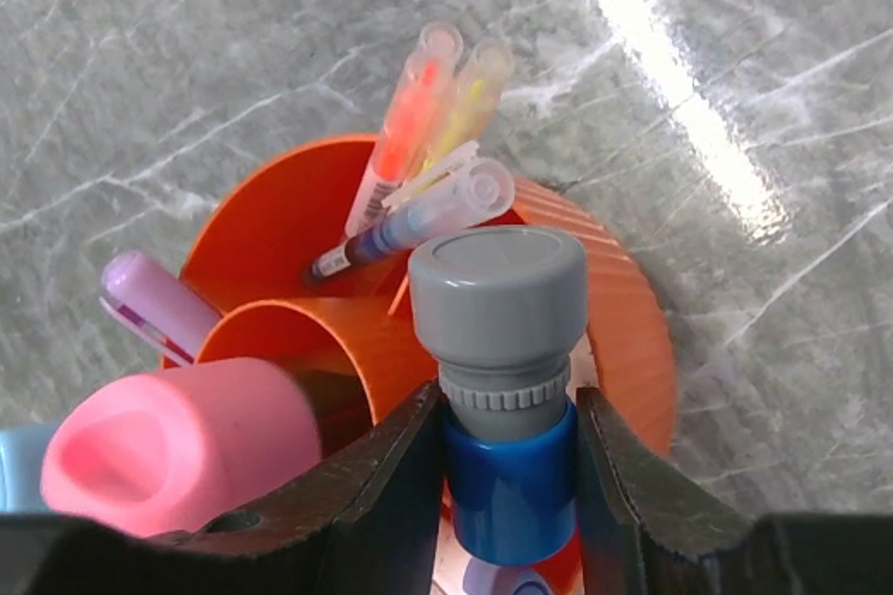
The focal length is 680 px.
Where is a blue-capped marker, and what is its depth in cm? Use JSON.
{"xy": [496, 292], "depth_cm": 11.1}
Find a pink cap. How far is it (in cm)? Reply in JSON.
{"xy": [168, 448], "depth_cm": 12.4}
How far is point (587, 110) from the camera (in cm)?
25.2
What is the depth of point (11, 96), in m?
0.392
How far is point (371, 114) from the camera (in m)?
0.291
